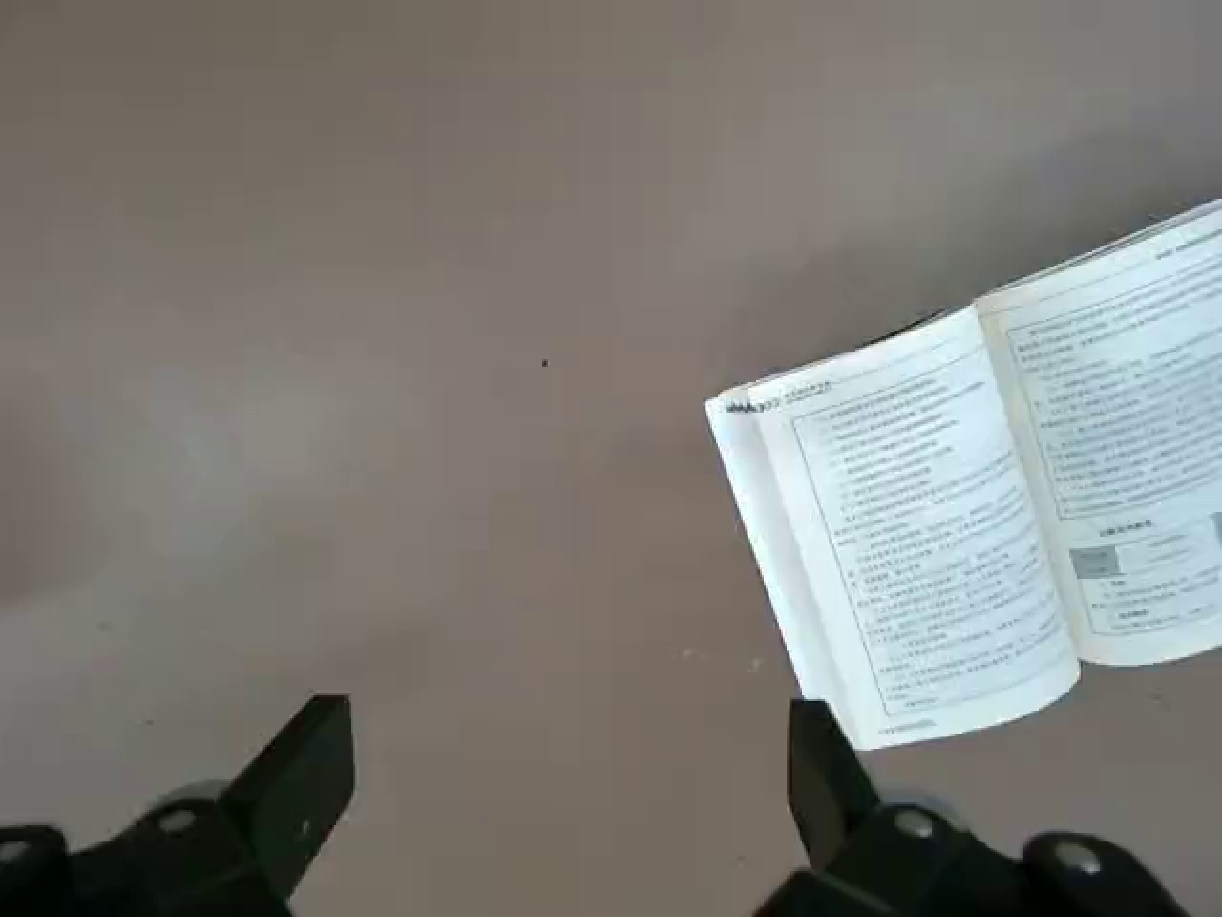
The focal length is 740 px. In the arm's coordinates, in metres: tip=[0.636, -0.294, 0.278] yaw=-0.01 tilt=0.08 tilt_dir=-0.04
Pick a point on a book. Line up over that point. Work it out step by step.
Book: at (978, 495)
Where the gripper would land: (571, 494)
Gap right in the image ≈ 0.226 m
Gap up in the image ≈ 0.002 m
Image right, in the arm's axes = (cos(yaw), sin(yaw)) = (cos(-0.01), sin(-0.01)) = (1.000, -0.010)
Image up, in the arm's axes = (-sin(yaw), cos(yaw)) = (0.010, 1.000)
Move = gap right × image right + gap up × image up = 0.226 × (1.000, -0.010) + 0.002 × (0.010, 1.000) = (0.226, 0.000) m
Goal = tip + move = (0.636, -0.294) + (0.226, 0.000) = (0.862, -0.294) m
Length of the move = √(0.226² + 0.000²) = 0.226 m
Lined up to begin with (within 0.02 m)? 0.226 ≥ 0.02, so no
